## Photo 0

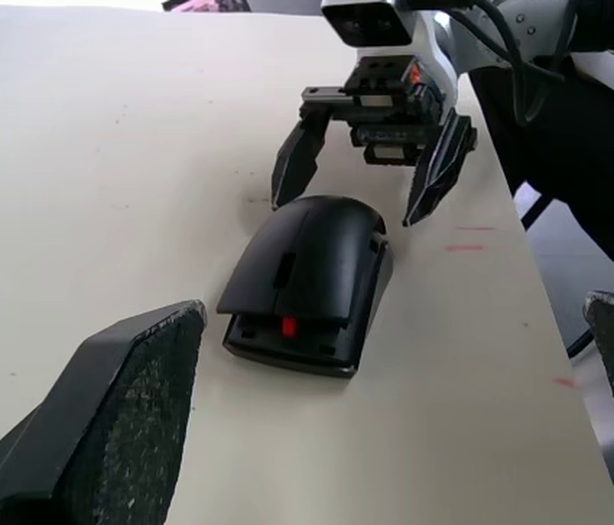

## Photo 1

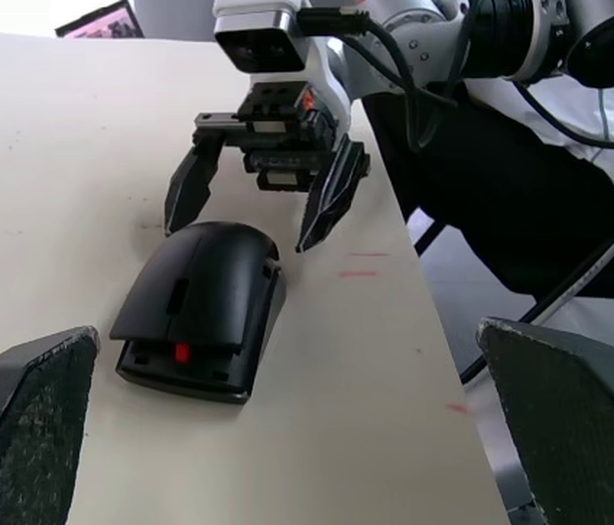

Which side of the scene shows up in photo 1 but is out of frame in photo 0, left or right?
right

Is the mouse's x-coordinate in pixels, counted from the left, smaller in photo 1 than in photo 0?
yes

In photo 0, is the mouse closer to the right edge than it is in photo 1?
yes

